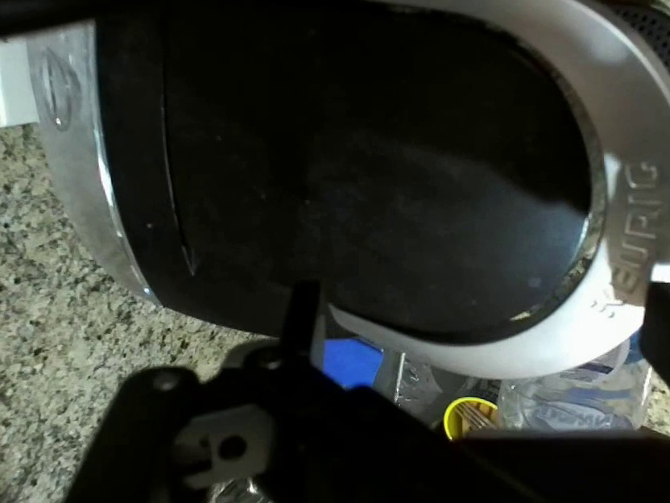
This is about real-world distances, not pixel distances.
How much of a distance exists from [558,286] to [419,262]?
0.045 m

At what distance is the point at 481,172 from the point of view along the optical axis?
6.84 inches

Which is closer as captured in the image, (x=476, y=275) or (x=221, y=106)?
(x=476, y=275)

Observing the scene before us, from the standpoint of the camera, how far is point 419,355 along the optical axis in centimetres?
21.9

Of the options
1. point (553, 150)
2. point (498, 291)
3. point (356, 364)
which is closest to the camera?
point (553, 150)

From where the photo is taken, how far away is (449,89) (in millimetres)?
170

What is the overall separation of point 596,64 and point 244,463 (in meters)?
0.132

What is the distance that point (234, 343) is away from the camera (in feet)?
2.269

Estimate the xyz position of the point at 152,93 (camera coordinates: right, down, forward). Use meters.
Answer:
(-0.070, -0.061, 0.233)

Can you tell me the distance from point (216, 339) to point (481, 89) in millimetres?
540

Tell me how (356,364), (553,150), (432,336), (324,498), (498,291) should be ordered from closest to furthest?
(324,498), (553,150), (498,291), (432,336), (356,364)

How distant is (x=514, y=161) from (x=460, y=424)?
616mm

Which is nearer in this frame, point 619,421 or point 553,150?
point 553,150

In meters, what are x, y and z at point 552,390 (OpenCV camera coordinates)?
(0.152, 0.097, 0.405)

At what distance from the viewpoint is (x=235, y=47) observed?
0.667 ft

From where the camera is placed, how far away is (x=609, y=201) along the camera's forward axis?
16.2cm

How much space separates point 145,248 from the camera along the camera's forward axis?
279 millimetres

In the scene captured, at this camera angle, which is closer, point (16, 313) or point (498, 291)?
point (498, 291)

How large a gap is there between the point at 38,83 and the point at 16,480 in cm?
34.5

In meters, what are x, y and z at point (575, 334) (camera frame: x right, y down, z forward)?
(0.075, 0.026, 0.180)

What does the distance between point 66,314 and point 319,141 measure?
1.177 ft

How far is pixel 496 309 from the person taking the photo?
0.190 m

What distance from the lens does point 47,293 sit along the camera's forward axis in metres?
0.458
